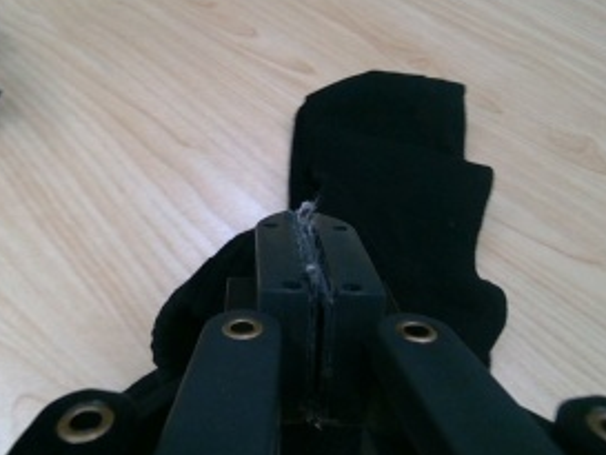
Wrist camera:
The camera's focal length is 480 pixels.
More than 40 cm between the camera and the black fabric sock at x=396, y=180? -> No.
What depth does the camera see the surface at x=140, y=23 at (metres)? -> I'd estimate 0.305 m.
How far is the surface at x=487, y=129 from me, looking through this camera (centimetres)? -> 28.2 cm from the camera.
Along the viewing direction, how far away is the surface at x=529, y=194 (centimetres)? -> Estimated at 25.8 cm.
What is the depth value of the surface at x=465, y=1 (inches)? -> 14.1 in from the camera.
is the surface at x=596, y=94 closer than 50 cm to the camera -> Yes.
